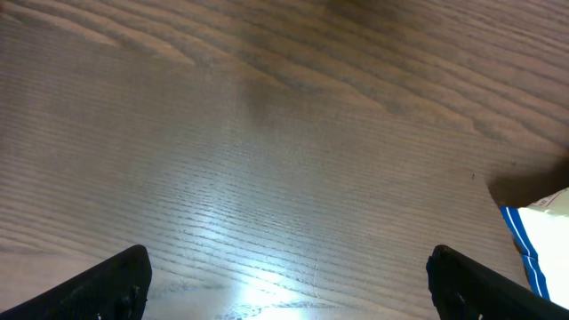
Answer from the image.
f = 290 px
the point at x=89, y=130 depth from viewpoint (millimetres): 236
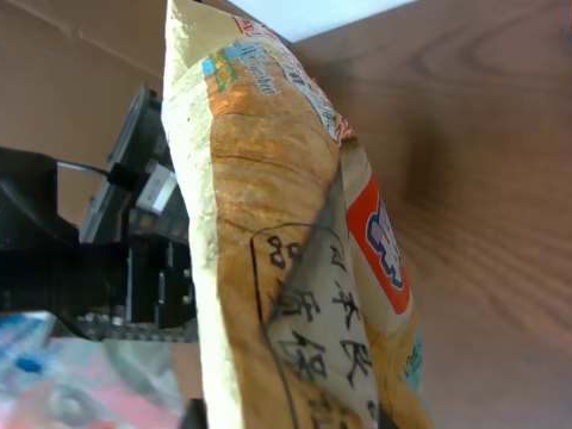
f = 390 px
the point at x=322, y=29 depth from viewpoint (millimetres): 817
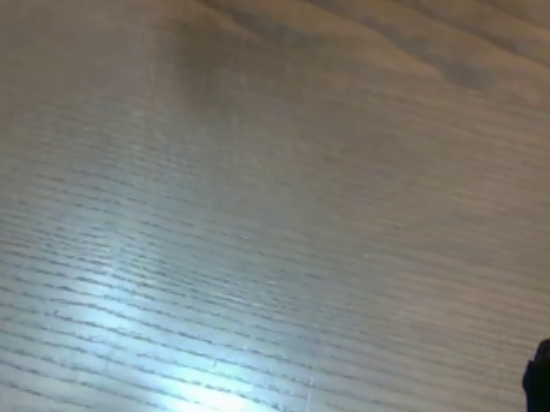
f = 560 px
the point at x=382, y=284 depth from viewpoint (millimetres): 259
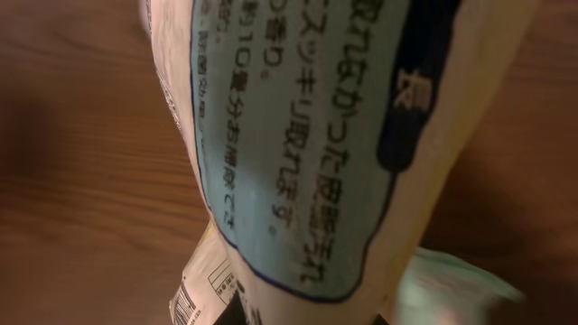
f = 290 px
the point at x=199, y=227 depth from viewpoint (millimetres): 272
